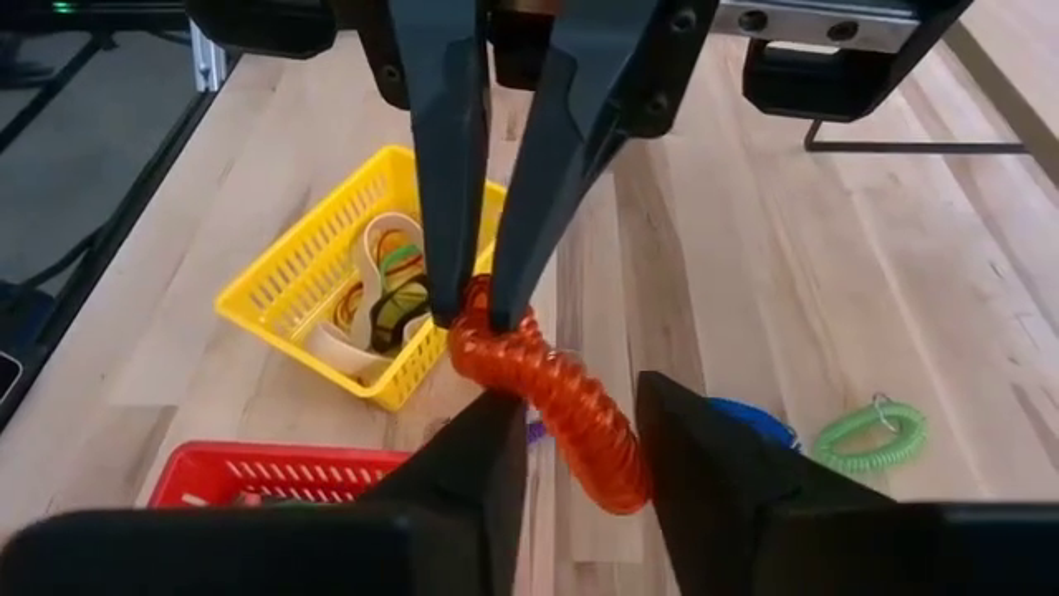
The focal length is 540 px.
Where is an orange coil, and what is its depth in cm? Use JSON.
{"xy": [555, 403], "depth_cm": 9.1}
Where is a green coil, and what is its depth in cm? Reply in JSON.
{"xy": [872, 432], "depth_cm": 29.7}
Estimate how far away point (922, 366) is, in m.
0.323
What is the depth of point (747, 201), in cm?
40.8
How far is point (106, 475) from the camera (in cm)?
28.8
